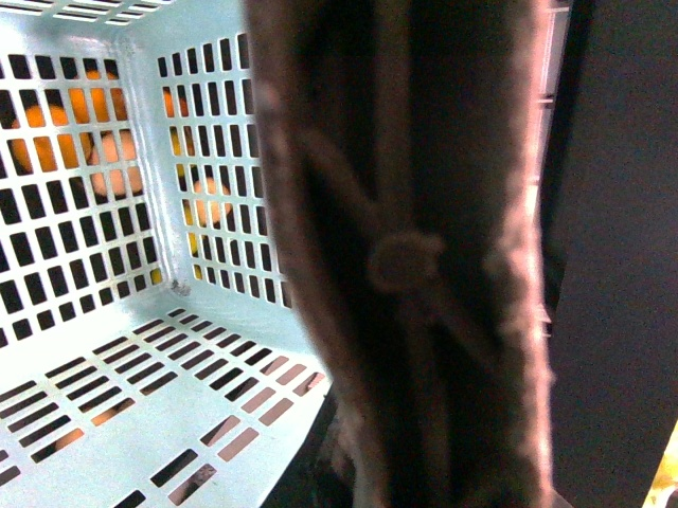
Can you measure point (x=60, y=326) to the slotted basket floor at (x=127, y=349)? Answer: 4.4 cm
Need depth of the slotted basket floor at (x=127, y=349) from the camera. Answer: 29.0 cm
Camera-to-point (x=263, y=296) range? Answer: 30.9 cm
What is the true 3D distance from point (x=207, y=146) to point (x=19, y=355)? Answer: 18.7 cm
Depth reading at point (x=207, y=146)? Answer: 28.6 cm
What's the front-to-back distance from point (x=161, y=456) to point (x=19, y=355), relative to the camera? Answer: 4.6 cm
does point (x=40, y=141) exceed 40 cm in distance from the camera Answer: no
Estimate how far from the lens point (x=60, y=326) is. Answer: 27.7 cm
